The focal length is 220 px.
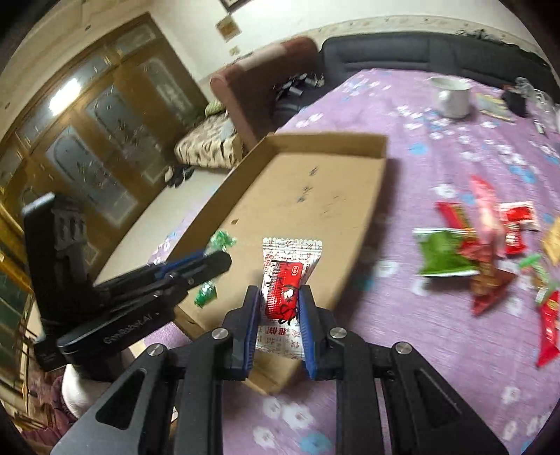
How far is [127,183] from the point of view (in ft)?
7.582

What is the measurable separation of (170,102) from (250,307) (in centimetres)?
333.0

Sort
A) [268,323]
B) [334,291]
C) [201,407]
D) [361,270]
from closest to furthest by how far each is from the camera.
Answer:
[201,407]
[268,323]
[334,291]
[361,270]

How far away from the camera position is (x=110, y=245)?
7.628ft

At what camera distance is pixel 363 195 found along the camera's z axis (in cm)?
23.4

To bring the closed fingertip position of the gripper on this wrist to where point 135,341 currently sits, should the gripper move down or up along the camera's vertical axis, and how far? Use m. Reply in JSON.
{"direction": "down", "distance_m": 0.020}

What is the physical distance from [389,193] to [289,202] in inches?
4.89

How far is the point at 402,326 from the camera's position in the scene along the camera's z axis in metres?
0.142

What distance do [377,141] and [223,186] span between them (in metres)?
0.223

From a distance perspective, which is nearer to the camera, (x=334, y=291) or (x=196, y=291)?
(x=334, y=291)

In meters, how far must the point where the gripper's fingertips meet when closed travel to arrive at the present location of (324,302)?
0.068

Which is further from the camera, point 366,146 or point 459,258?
point 366,146

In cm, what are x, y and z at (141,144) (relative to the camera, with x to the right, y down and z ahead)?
(-185.9, -123.9, 229.0)

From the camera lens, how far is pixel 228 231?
28.6 centimetres

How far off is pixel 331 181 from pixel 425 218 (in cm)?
12.7

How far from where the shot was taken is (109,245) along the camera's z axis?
2313mm

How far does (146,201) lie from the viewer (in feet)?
8.486

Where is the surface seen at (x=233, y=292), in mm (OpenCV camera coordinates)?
(-49, 61, 222)

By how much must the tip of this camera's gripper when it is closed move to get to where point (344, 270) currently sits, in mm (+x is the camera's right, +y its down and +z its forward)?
(48, -10, 25)

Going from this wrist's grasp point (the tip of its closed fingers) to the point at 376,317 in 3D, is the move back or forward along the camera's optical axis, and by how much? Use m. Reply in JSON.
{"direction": "forward", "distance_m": 0.026}

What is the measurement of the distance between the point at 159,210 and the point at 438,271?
2.737 m

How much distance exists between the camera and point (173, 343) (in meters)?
0.209

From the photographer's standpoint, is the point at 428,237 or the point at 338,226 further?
the point at 338,226

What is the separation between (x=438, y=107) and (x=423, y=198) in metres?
0.228

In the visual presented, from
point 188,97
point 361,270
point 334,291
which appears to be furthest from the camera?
point 188,97

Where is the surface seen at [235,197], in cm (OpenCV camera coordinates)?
(-6.6, -5.7, 31.7)

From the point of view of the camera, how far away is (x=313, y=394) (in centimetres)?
13.5
